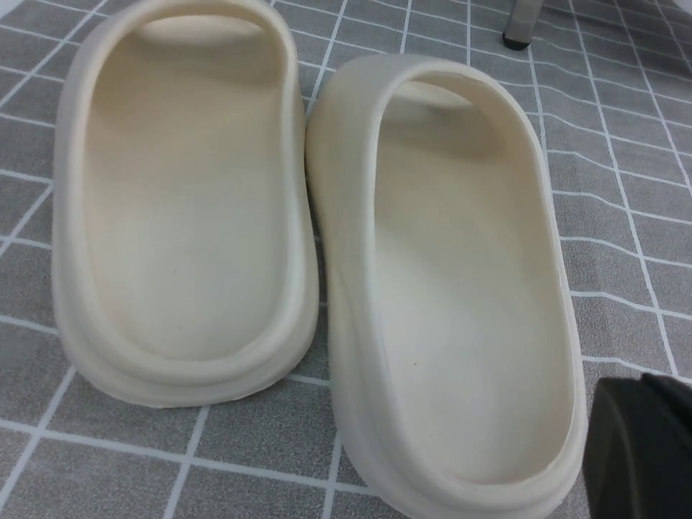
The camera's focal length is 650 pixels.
> Tell me the distance from the viewpoint to the spot at <78, 69>. No need to be exact.
265 mm
> depth of the spot at <424, 167>
No need to be exact.
309 mm
> If I drew a straight line from the spot at <424, 167> to the spot at <631, 392>, how long would it be? No need to be exact.
214 mm
> How much distance separates the camera from the spot at <135, 340>? No need to be exact.
219 mm
> The spot at <202, 153>: less than 600 mm from camera? Return a boolean.
true
